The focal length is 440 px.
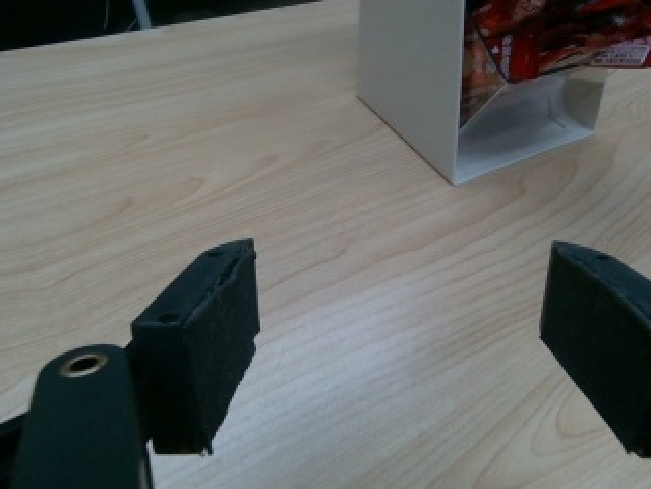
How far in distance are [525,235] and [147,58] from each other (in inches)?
13.40

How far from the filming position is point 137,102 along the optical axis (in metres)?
0.34

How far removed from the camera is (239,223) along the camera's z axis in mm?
257

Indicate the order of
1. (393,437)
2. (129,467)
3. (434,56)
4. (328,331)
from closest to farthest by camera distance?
(129,467) < (393,437) < (328,331) < (434,56)

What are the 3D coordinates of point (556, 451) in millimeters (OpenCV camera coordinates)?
(93, 83, 170)

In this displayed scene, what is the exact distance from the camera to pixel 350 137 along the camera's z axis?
1.031ft

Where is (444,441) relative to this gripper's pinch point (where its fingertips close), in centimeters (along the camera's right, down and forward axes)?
(3.0, 7.1, 6.1)

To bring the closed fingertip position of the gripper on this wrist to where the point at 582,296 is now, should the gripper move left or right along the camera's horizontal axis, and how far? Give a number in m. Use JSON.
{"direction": "right", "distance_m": 0.032}

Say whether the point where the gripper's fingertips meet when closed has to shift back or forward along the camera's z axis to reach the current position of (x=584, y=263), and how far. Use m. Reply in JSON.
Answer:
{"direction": "back", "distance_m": 0.030}

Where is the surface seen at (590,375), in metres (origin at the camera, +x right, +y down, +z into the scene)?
(0.050, 0.025, 0.080)

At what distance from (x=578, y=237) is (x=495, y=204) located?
0.05m

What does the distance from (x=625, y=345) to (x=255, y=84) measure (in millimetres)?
343

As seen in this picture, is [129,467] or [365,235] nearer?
[129,467]

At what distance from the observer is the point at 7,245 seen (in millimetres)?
245

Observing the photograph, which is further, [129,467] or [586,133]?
[586,133]

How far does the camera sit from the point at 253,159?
0.969ft

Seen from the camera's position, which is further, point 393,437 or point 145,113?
point 145,113

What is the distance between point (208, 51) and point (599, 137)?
0.33 meters

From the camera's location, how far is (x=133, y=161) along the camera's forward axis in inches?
11.54

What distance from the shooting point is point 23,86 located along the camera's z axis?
35.5 centimetres

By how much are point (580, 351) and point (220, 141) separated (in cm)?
27.2

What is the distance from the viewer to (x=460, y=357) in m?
0.20

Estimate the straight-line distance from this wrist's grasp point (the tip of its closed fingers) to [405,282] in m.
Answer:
0.12

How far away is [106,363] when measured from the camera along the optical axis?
2.69 inches

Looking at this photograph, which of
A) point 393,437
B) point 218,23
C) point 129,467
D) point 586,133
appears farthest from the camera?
point 218,23

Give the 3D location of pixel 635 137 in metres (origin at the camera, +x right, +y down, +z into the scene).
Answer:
(0.236, -0.081, 0.317)

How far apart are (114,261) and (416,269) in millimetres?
157
